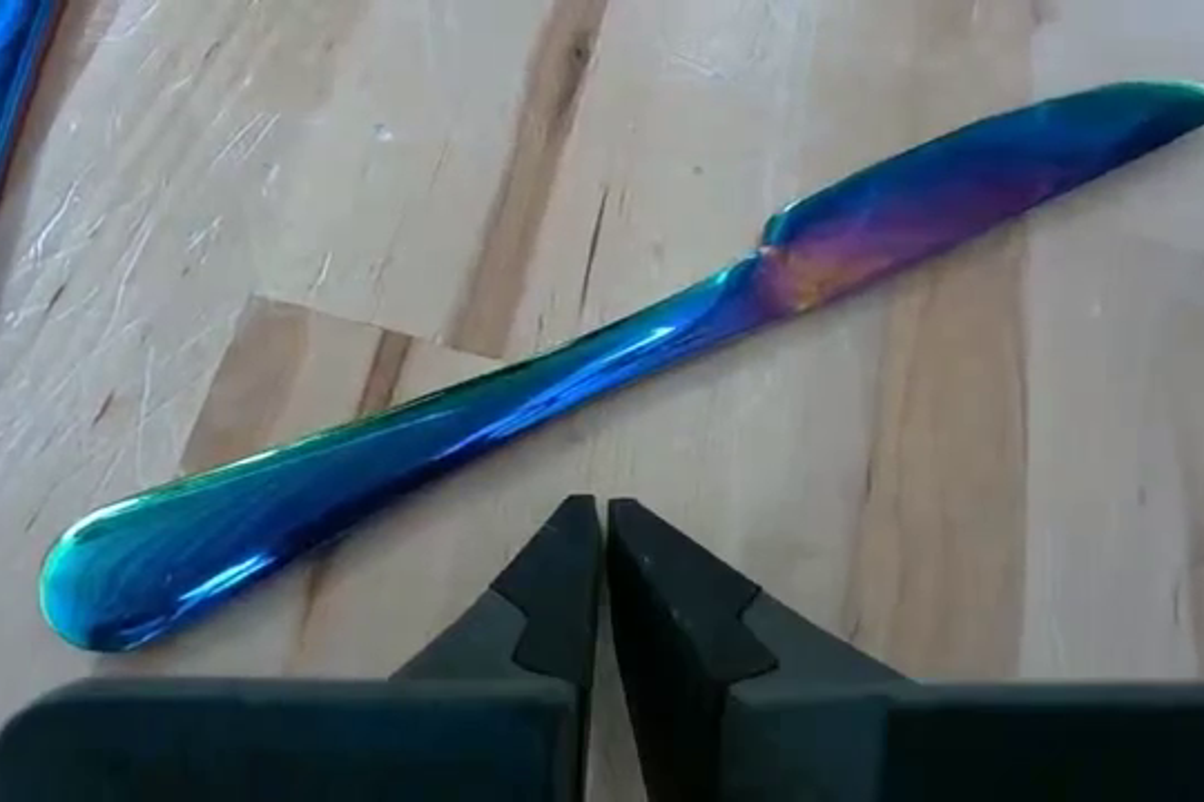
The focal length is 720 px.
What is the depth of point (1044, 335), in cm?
12.9
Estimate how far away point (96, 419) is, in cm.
11.6
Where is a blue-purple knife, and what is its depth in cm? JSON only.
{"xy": [576, 382], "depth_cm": 11.6}
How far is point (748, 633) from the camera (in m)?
0.065
